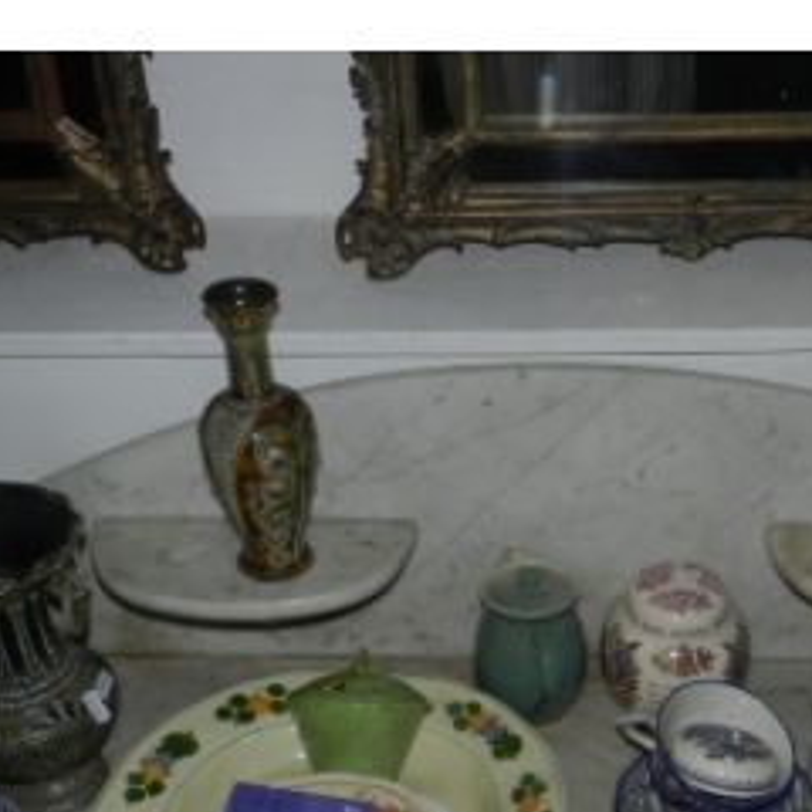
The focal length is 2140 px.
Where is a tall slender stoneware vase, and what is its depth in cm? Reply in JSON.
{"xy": [258, 438], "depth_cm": 151.0}
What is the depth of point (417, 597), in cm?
167.7
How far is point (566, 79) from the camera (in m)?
1.564
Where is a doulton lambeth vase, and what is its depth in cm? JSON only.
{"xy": [8, 634], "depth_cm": 146.0}
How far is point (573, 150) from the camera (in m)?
1.595
